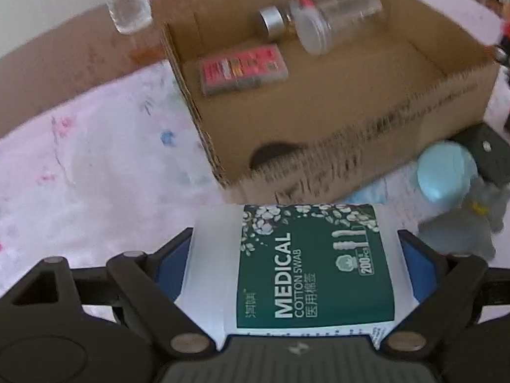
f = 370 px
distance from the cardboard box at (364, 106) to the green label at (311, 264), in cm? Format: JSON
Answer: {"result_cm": 23.6}
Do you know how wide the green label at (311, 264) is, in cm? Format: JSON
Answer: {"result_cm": 5.0}
